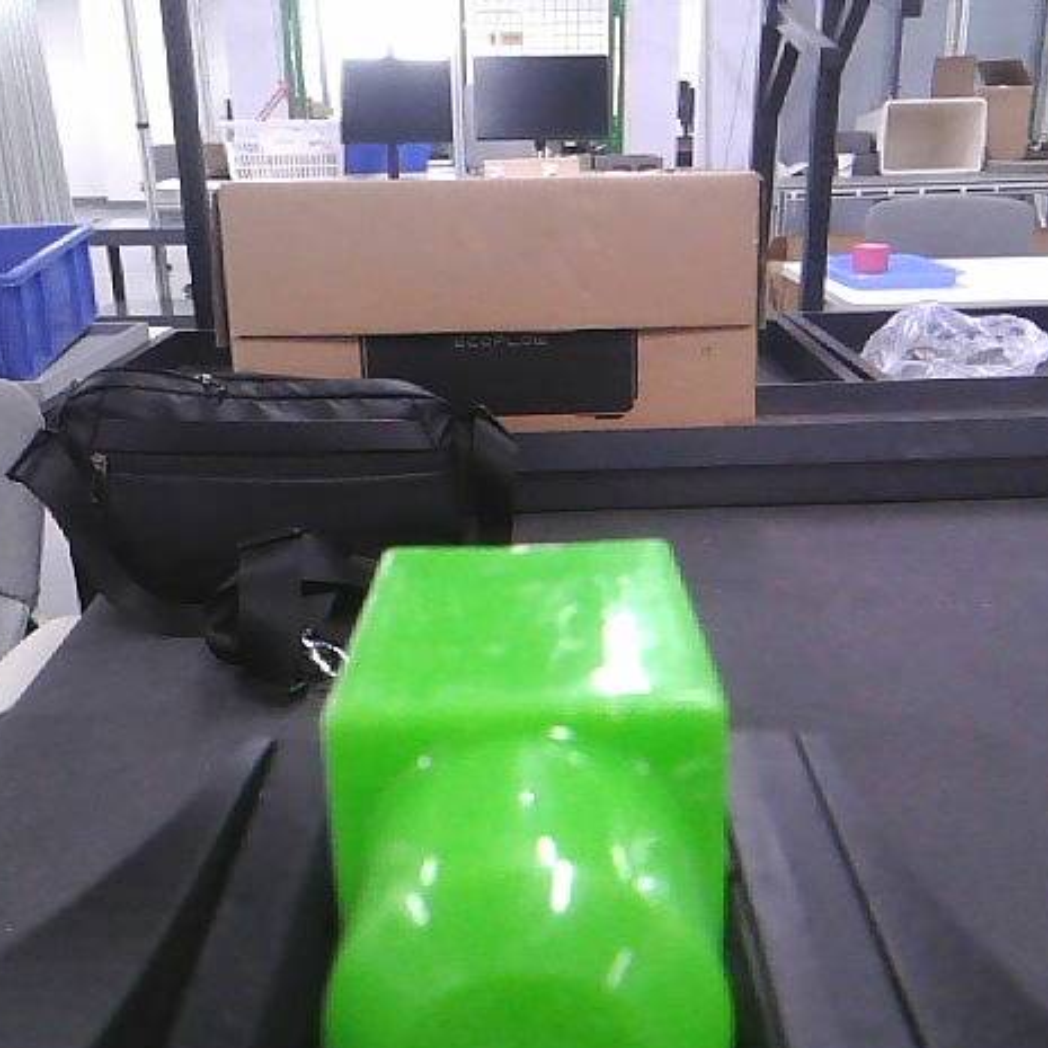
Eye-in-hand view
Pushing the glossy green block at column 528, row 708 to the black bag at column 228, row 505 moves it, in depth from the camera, farther
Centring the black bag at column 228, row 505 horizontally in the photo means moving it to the right.
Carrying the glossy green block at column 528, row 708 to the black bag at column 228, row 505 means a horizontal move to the left in the frame.
